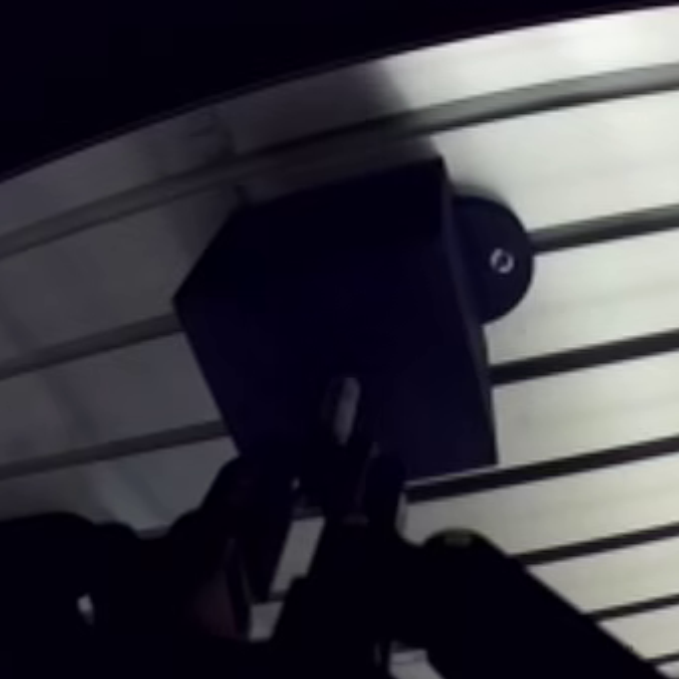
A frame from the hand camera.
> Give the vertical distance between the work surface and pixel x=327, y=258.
Around 0.065 m.
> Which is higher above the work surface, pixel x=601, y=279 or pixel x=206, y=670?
Pixel x=206, y=670.
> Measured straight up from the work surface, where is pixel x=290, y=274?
Around 0.066 m.
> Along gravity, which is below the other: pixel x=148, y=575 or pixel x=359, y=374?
Pixel x=359, y=374.
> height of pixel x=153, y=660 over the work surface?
Around 0.187 m.
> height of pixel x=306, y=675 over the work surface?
Around 0.188 m.
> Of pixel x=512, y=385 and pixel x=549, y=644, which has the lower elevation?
Pixel x=512, y=385.
